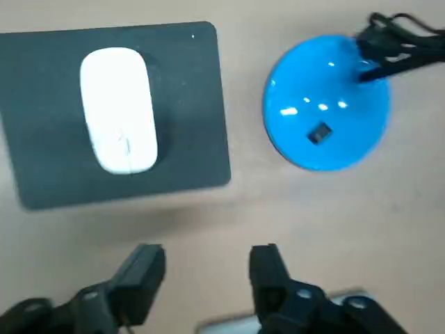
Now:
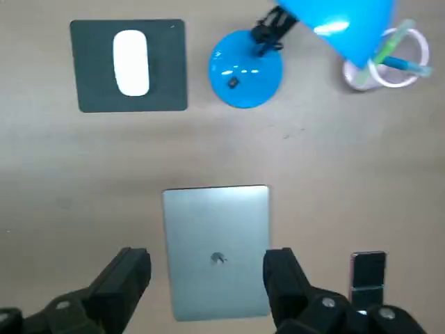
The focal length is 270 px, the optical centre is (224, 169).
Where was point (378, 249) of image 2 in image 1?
out of view
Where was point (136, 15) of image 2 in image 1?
[122, 19]
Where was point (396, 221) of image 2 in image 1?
out of view
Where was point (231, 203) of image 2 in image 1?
hidden
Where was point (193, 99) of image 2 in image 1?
[238, 163]
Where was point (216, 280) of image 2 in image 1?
out of view
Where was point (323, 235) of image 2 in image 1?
out of view
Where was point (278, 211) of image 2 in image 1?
hidden
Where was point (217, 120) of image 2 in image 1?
[285, 195]
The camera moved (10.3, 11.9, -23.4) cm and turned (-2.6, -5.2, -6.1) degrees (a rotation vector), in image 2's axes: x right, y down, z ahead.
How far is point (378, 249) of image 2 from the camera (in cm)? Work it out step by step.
Match in image 1: out of view, so can't triangulate
Depth ≈ 58.2 cm
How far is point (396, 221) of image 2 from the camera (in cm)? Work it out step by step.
Match in image 1: out of view, so can't triangulate
Depth ≈ 57.0 cm
